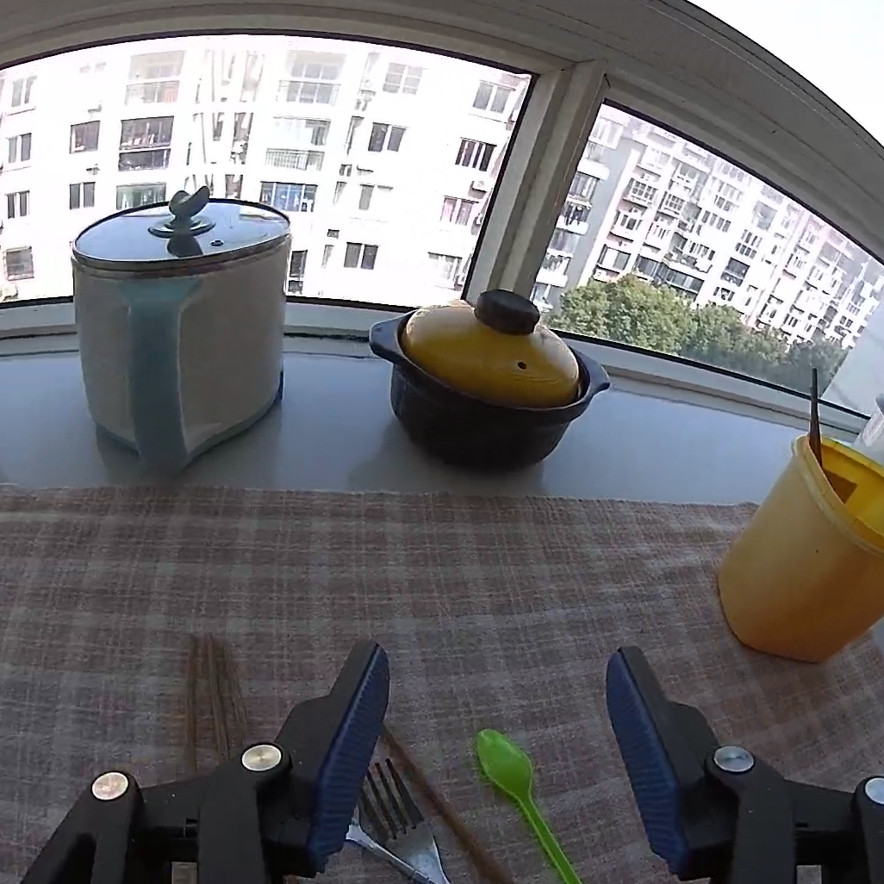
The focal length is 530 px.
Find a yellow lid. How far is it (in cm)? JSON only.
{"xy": [494, 352], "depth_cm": 36.5}
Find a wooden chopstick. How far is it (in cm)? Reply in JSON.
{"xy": [484, 862], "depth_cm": 21.4}
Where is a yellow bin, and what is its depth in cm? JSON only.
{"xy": [838, 543], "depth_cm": 27.7}
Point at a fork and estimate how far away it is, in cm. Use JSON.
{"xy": [403, 843], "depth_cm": 21.2}
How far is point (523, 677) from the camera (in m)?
0.298
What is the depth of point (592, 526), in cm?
41.0
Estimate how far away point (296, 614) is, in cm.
28.2
